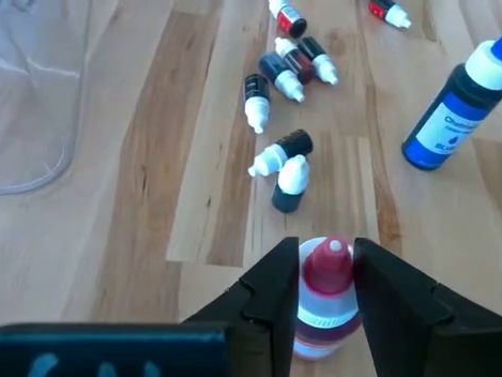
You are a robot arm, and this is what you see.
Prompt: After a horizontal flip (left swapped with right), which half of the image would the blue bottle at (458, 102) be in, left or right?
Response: left

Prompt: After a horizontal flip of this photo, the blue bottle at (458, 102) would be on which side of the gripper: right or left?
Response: left

